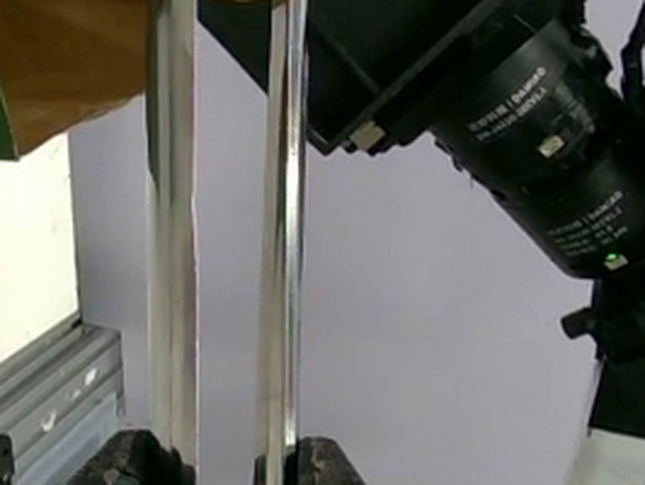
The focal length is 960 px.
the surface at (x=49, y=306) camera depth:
31 in.
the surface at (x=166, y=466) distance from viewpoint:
5 in.
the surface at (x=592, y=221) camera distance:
14 in.
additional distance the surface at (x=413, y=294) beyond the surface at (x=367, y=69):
20 in.
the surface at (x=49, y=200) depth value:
30 in.
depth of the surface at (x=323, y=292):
33 in.
